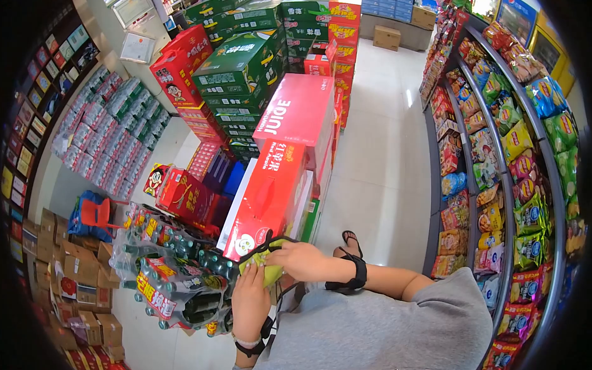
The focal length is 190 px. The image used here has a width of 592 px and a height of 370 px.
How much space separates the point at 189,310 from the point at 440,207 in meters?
1.674

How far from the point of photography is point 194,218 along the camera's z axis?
1.122m

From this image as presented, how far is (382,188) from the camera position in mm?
1538

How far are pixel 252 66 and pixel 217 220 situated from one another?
1.037 m

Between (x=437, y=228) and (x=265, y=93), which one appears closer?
(x=265, y=93)

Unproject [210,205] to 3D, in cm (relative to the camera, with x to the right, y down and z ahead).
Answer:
(-58.9, 14.5, 125.1)

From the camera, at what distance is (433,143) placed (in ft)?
4.917

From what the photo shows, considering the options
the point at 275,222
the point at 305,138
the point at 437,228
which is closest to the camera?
the point at 275,222

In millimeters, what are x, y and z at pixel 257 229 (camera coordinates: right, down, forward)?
(-91, 105, 447)

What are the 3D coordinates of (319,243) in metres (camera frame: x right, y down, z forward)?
(0.171, 0.435, 1.403)

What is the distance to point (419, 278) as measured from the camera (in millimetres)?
325

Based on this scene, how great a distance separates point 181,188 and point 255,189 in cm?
68.9

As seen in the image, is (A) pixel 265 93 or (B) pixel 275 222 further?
(A) pixel 265 93

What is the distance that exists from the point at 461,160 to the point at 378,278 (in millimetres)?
1811

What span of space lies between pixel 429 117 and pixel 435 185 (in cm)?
78.6

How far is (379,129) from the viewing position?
1.889 meters

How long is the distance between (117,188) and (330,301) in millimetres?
3114

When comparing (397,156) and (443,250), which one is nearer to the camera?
(443,250)

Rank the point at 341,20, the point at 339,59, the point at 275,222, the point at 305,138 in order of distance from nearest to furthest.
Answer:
the point at 275,222, the point at 305,138, the point at 341,20, the point at 339,59

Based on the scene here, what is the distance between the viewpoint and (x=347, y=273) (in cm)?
33.7

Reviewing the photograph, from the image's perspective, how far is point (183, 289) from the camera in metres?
0.413

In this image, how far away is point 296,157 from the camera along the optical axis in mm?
514

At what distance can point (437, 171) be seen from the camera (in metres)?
1.360
